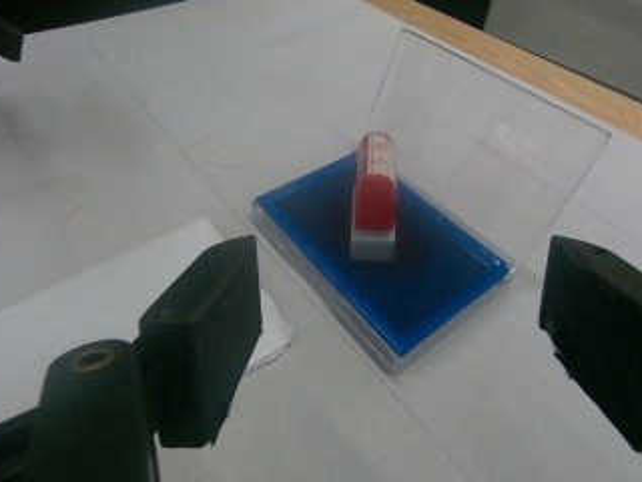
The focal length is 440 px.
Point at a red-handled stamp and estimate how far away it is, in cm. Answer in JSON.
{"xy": [376, 191], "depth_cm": 20.7}
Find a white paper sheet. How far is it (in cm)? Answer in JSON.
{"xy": [89, 302], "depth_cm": 23.1}
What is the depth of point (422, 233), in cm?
25.4
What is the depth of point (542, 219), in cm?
23.9
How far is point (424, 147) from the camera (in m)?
0.28
